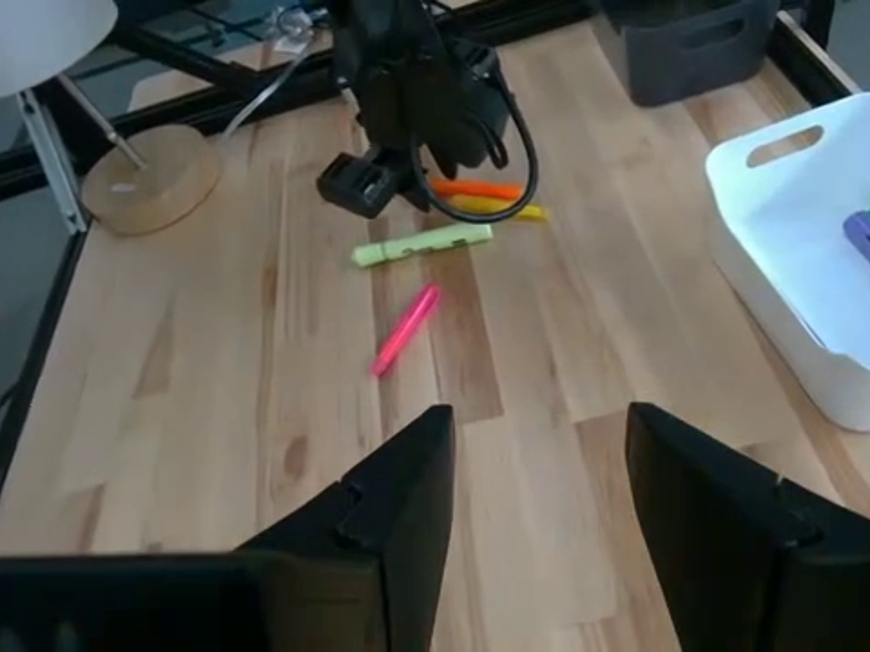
Fill the blank with left or right so the sentence is incorrect for the camera view: 'The gripper is not to the ___ of the green marker seen at [454, 236].'
(A) left (B) right
B
Which way, left or right, would I slide the gripper in a photo edit to move it away from the red marker seen at [417, 314]?
(A) left (B) right
B
